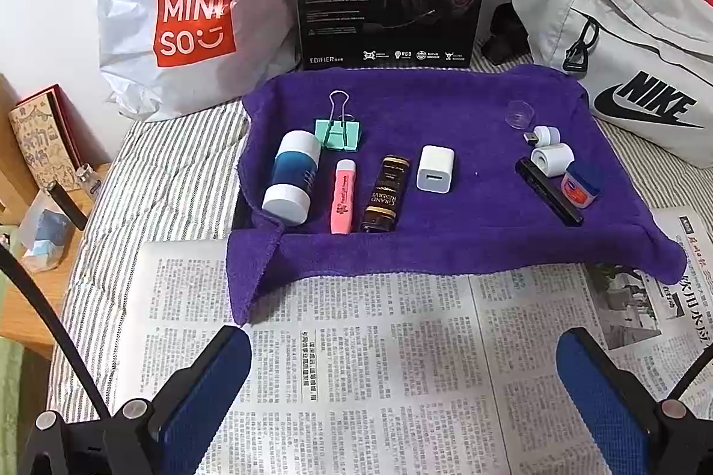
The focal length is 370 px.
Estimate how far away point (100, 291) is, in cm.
23.5
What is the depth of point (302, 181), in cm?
26.9
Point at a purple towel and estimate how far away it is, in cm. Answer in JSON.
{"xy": [475, 245], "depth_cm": 24.5}
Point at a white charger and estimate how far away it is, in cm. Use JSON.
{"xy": [434, 174], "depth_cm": 29.2}
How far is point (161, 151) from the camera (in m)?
0.331
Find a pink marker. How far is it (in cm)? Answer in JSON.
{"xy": [341, 217], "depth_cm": 27.3}
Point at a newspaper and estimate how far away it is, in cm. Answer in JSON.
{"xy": [404, 438], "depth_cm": 19.8}
